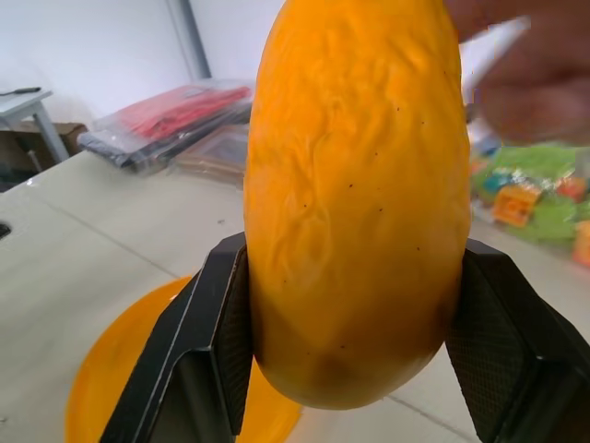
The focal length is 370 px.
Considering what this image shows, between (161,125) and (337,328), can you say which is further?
(161,125)

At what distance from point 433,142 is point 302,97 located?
0.95 inches

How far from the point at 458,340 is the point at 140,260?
41.6 cm

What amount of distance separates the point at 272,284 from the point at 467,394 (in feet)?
0.151

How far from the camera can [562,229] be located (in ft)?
1.014

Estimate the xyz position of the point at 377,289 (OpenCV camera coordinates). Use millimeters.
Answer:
(15, 12, 62)

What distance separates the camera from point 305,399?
0.241ft

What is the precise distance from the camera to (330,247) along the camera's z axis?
6.1cm

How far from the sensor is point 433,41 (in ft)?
0.214

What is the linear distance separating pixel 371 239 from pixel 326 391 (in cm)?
3.2

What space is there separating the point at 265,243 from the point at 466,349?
0.153ft

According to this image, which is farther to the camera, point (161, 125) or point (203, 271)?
point (161, 125)

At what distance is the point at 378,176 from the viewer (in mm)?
60

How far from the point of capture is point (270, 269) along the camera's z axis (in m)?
0.066

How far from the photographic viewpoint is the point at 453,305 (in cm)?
7.3

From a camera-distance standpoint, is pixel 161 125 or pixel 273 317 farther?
pixel 161 125

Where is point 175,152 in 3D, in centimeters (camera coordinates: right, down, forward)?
(-19.8, -11.7, 62.6)

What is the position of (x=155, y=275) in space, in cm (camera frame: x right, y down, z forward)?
(-15.2, 6.2, 40.8)

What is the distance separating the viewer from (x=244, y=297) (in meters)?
0.073

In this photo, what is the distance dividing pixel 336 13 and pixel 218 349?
6.3cm

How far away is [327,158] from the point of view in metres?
0.061
